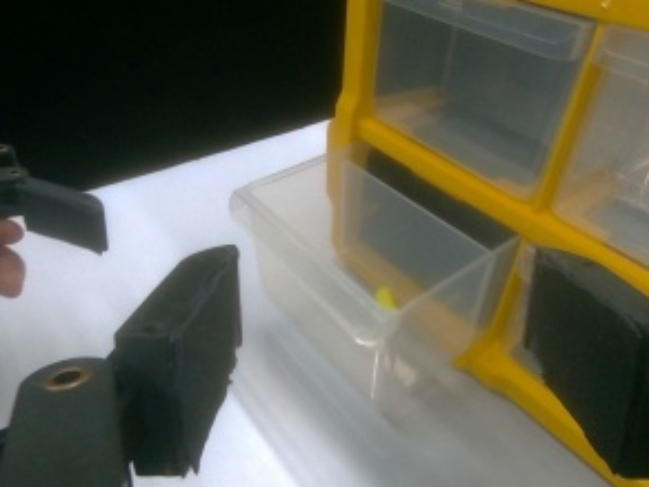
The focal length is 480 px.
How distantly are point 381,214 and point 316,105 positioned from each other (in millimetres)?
306

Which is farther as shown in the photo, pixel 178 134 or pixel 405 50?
pixel 178 134

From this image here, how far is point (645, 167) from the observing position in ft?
0.601

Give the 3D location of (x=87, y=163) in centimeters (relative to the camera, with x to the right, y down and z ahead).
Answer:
(-21.2, -7.2, 43.9)

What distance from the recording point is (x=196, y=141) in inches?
19.20

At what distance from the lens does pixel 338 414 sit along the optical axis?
0.270 meters

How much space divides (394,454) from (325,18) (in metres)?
0.427

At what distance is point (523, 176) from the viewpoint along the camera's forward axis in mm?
221

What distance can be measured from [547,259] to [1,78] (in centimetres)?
42.2

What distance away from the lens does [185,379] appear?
0.226 ft

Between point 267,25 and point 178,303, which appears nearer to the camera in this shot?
point 178,303

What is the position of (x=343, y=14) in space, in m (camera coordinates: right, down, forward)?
(0.021, -0.243, 0.511)

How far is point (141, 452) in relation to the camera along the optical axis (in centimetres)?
6.9

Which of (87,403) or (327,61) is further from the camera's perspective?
(327,61)

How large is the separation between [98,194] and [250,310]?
20.2 centimetres

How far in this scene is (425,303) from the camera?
202 mm

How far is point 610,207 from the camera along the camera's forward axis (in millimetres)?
198

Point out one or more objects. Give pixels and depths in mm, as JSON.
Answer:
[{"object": "drawer", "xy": [370, 270], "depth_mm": 316}]
